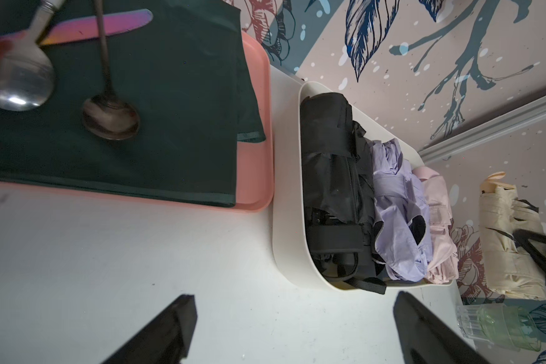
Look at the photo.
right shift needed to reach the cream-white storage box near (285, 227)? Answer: No
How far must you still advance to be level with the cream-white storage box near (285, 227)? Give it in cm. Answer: 12.0cm
